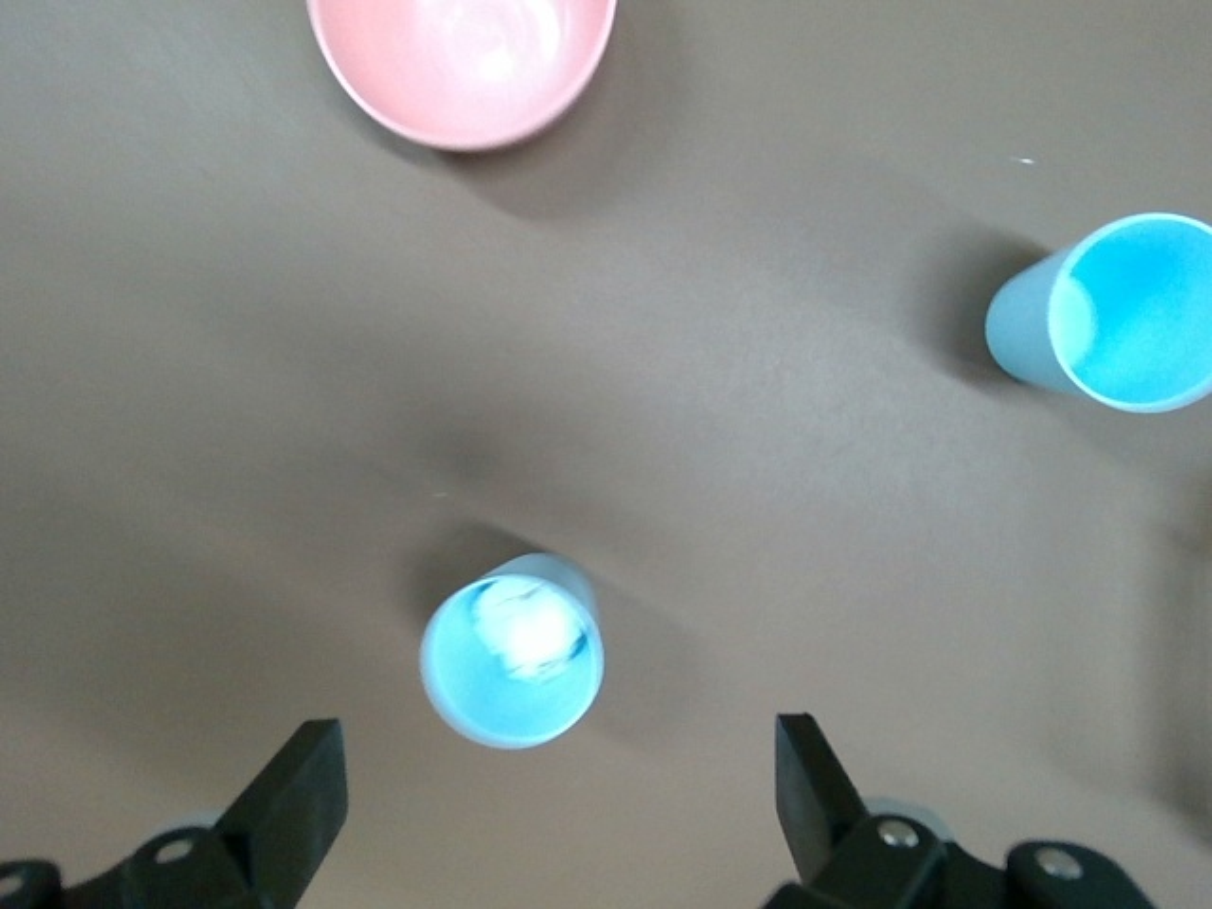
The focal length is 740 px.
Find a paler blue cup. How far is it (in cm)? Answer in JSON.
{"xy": [512, 648], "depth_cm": 37.0}
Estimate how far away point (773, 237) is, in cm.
36.2
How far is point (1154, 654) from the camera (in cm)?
37.5
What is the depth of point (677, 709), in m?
0.396
